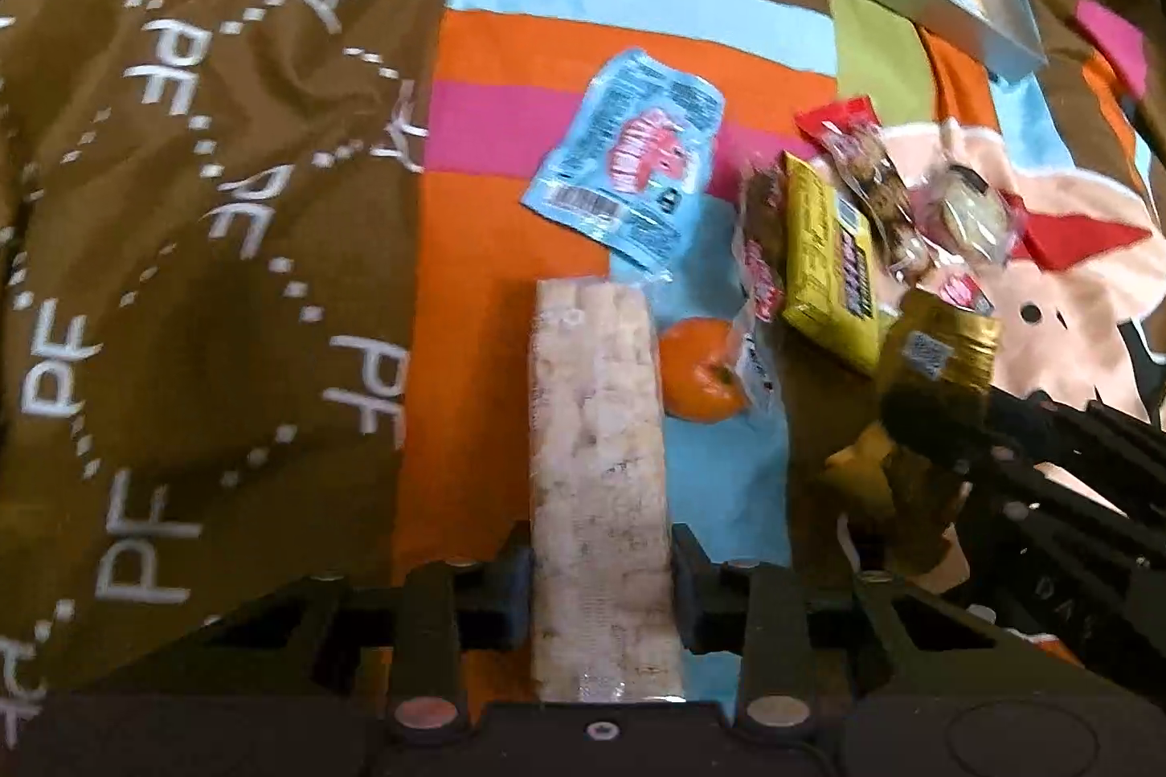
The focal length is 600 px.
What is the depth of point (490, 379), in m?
0.184
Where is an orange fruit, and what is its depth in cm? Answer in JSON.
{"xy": [697, 376], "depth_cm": 18.5}
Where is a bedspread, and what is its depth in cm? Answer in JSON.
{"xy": [195, 179], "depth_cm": 14.0}
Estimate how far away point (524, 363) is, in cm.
19.1
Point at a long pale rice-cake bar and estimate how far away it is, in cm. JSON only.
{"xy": [597, 452], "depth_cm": 14.7}
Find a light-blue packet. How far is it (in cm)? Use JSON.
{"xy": [637, 159], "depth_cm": 22.0}
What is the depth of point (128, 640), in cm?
9.9
